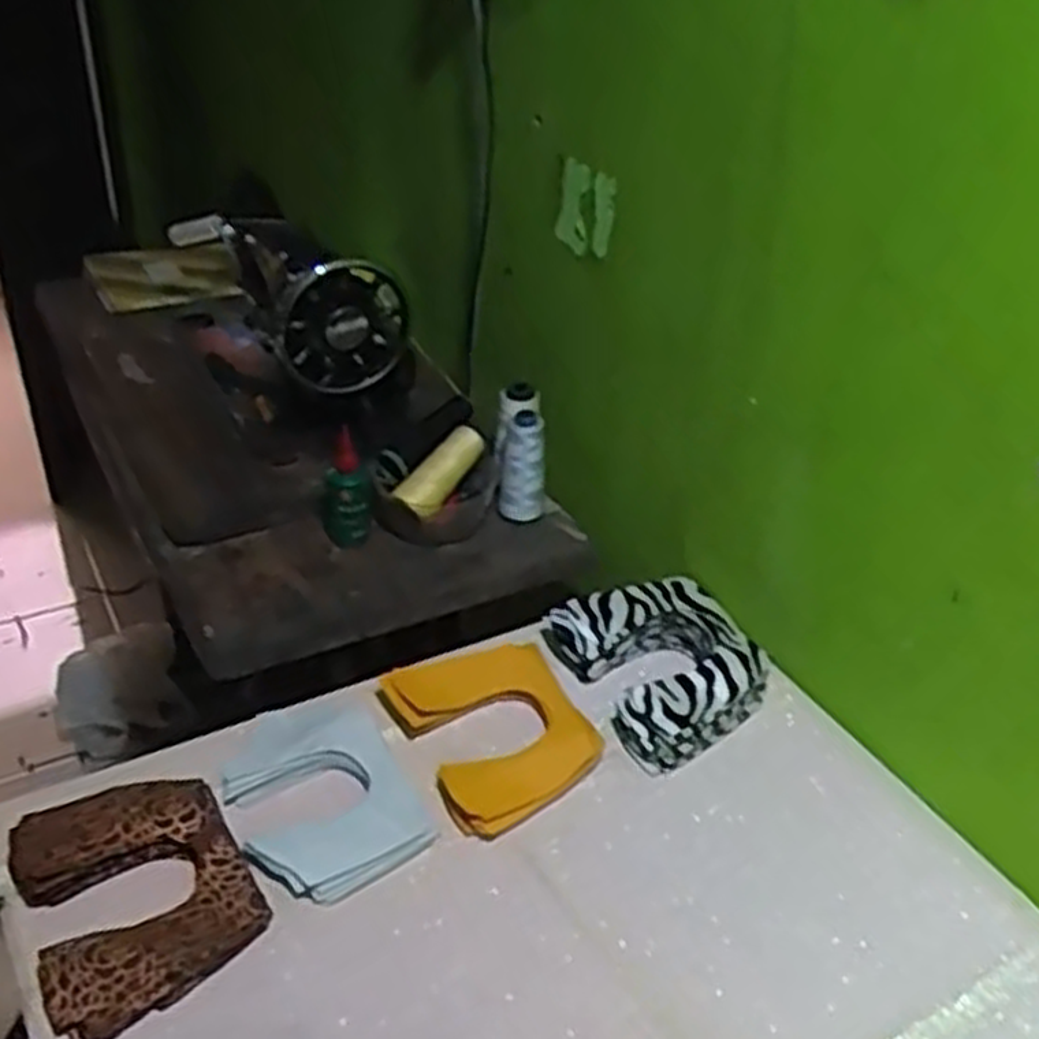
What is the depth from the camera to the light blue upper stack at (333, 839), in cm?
76.0
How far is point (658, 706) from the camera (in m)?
0.843
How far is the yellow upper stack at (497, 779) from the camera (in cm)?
81.7
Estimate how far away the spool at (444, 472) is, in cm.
104.1
